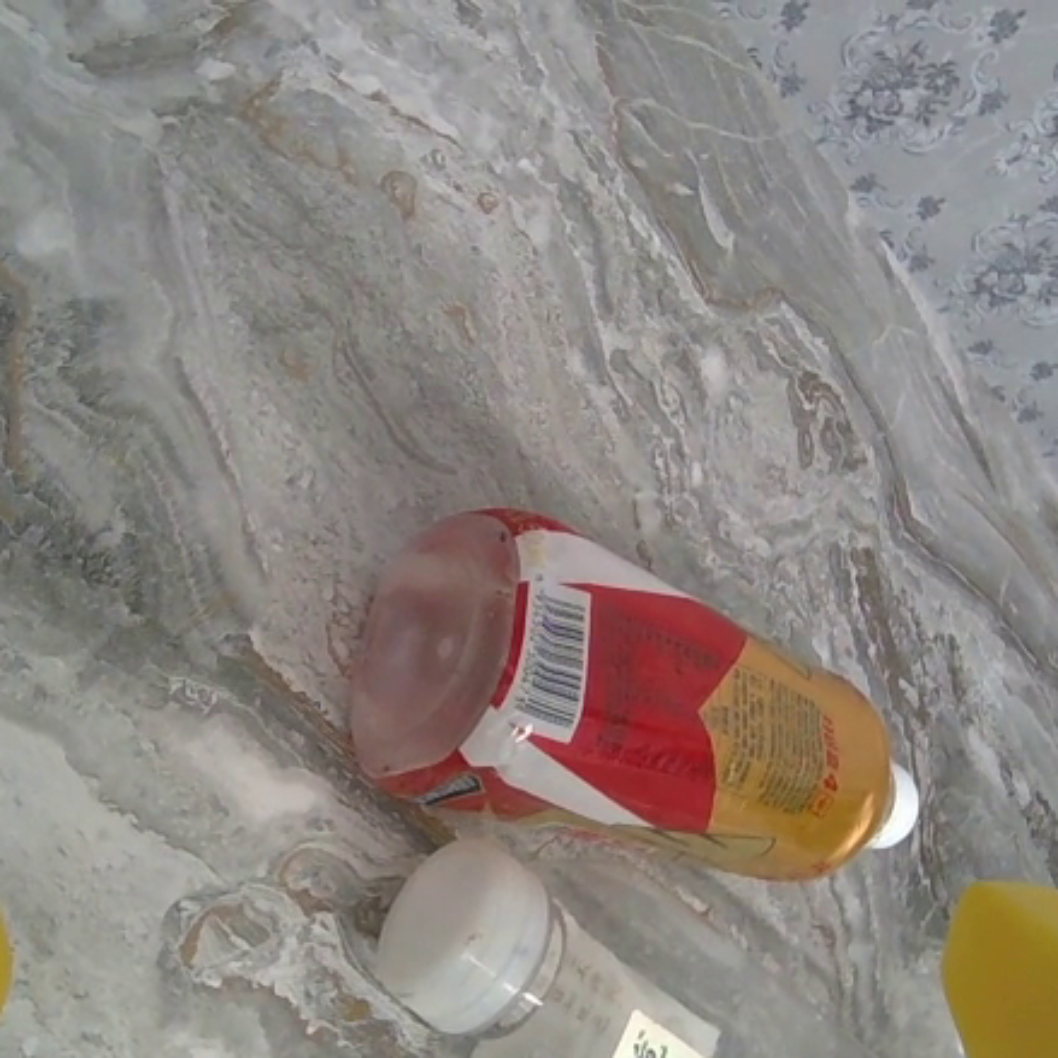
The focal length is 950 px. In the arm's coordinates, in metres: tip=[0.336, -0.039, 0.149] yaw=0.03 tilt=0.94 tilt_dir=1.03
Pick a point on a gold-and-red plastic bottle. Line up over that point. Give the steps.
Gold-and-red plastic bottle: pixel (541, 685)
Going straight down, the gripper lands at: (92, 898)
Offset right in the picture ≈ 0.065 m
Offset up in the picture ≈ 0.042 m
Picture right, in the arm's axes = (cos(yaw), sin(yaw)) = (cos(0.03), sin(0.03)) = (1.000, 0.030)
Picture up, in the arm's axes = (-sin(yaw), cos(yaw)) = (-0.030, 1.000)
Move = offset right × picture right + offset up × picture up = 0.065 × (1.000, 0.030) + 0.042 × (-0.030, 1.000) = (0.064, 0.044) m
Goal = tip + move = (0.336, -0.039) + (0.064, 0.044) = (0.400, 0.005) m
Length of the move = √(0.064² + 0.044²) = 0.078 m
Lined up before the move (within 0.02 m)? 0.078 ≥ 0.02, so no
